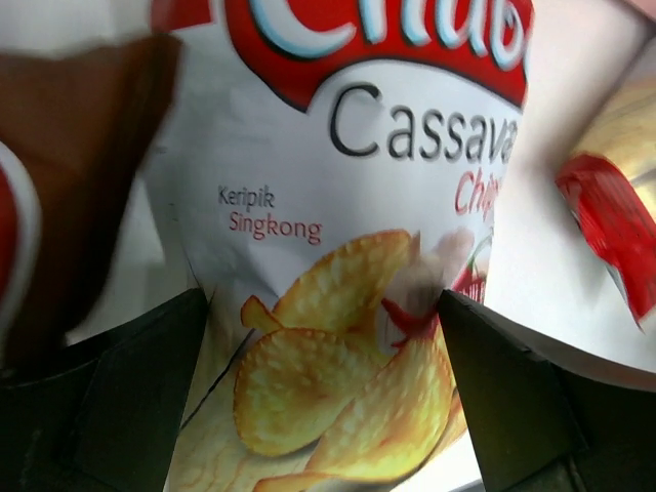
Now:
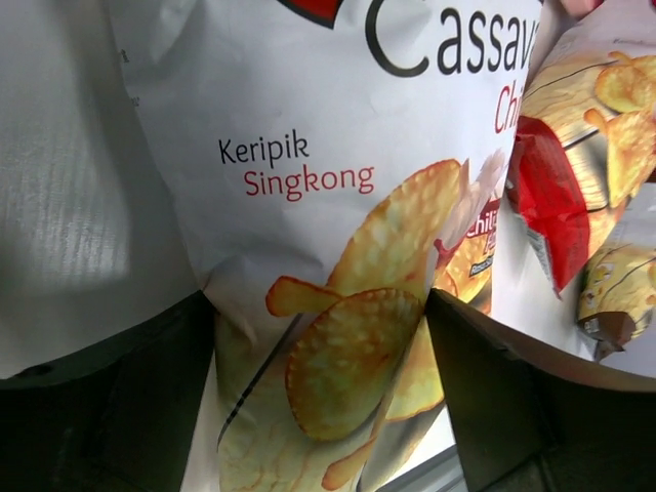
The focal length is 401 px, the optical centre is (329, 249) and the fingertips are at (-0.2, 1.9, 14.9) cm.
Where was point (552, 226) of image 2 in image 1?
[625, 256]
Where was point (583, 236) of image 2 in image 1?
out of view
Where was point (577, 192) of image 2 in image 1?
[651, 226]
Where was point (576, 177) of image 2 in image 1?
[649, 212]
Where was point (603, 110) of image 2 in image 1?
out of view
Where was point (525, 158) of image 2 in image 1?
[585, 192]
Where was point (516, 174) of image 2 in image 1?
[576, 206]
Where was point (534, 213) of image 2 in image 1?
[603, 243]
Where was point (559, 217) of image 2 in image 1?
[632, 248]
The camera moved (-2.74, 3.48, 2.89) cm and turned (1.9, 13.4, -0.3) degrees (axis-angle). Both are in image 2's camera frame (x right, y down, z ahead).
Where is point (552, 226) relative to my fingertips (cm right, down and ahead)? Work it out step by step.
Match in image 1: (625, 256)
Lens distortion: small
Corrected for the turn = (625, 256) rotated by (-1.9, -13.4, 0.3) degrees = (500, 269)
Shift in x = 500 - 552 = -52 px
Pixels from centre = 500 - 329 = 171 px
Depth = (focal length × move right - pixels from centre × move ahead) / shift = (401 × (-2.74) - 171 × 2.89) / (-52) = (-1098.74 - 494.19) / (-52) = -1592.93 / (-52) = 30.6 cm
Right of the camera ≈ 17.2 cm
Down from the camera ≈ -1.8 cm
From the fingertips = (right, down, depth) - fingertips = (17.2, -1.8, 30.6) - (-0.2, 1.9, 14.9) = (17.4, -3.7, 15.7) cm
Would the fingertips close on that exact spot? no
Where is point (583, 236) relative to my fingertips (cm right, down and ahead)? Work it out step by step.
Match in image 1: out of view, so can't triangulate
Estimated depth ≈ 31.1 cm
Right of the camera ≈ 20.0 cm
Down from the camera ≈ -1.1 cm
From the fingertips = (right, down, depth) - fingertips = (20.0, -1.1, 31.1) - (-0.2, 1.9, 14.9) = (20.2, -3.0, 16.2) cm
Would the fingertips close on that exact spot? no
